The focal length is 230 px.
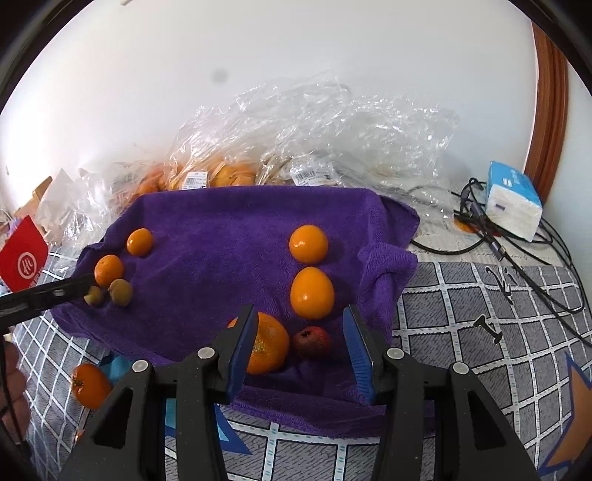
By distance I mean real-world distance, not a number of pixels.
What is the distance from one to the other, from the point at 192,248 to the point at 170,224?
0.073m

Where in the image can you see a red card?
(22, 259)

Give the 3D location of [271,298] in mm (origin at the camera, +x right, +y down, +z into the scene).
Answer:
(-23, 36, 175)

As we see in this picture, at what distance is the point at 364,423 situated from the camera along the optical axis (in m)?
0.088

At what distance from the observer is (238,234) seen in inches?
9.38

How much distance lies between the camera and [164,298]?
0.592ft

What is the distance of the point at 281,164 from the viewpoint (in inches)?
10.85

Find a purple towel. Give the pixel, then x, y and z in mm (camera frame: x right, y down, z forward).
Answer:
[229, 237], at (-76, -16, 236)

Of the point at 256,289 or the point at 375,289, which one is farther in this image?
the point at 256,289

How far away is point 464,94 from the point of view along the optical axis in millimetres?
235

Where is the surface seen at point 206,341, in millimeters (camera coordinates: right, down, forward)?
(-70, 67, 151)

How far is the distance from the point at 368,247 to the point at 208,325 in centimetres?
13.7

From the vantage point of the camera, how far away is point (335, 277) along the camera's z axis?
0.611 feet

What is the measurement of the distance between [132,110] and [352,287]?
54.5 cm

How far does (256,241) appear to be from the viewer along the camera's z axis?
228 mm

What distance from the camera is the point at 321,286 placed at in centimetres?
15.0

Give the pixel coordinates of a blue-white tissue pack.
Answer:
(513, 200)

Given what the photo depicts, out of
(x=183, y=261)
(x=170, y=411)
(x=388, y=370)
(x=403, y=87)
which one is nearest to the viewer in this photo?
(x=388, y=370)

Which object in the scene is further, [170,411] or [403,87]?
[403,87]

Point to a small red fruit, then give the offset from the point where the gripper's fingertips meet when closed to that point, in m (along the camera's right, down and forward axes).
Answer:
(313,341), offset (0.006, 0.018, 0.001)

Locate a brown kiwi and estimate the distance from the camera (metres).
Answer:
(120, 291), 0.164 metres

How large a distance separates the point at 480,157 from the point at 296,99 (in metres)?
0.345
